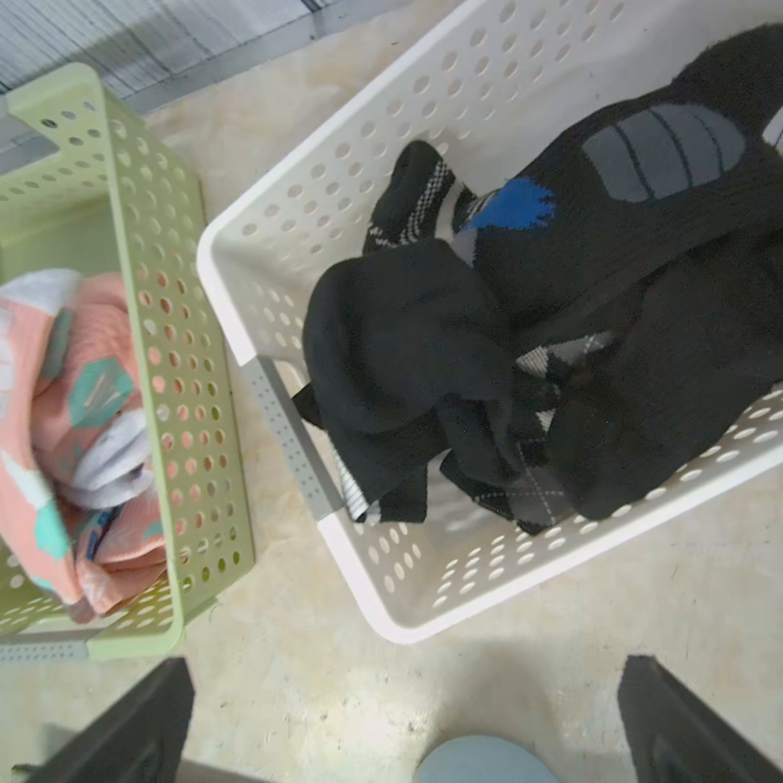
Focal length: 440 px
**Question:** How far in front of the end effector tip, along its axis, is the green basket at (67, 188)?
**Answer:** 0.279 metres

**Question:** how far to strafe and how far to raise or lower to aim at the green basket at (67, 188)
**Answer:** left 0.244 metres, then up 0.084 metres

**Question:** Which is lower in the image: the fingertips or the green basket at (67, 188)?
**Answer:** the fingertips

